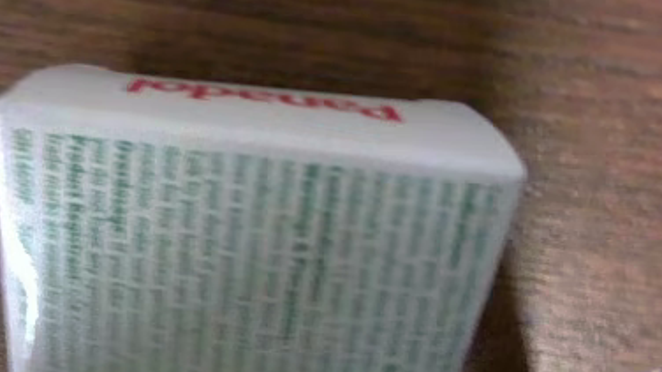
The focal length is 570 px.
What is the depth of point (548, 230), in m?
0.085
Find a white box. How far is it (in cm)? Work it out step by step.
Pixel: (254, 230)
Endpoints: (6, 300), (483, 300)
Span in the image = 483 - 6 = 477 px
Real span: about 4.7 cm
Depth = focal length * real span / span in the image = 570 * 4.7 / 477 = 5.6 cm
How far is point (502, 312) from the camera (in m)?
0.090
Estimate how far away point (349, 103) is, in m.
0.067
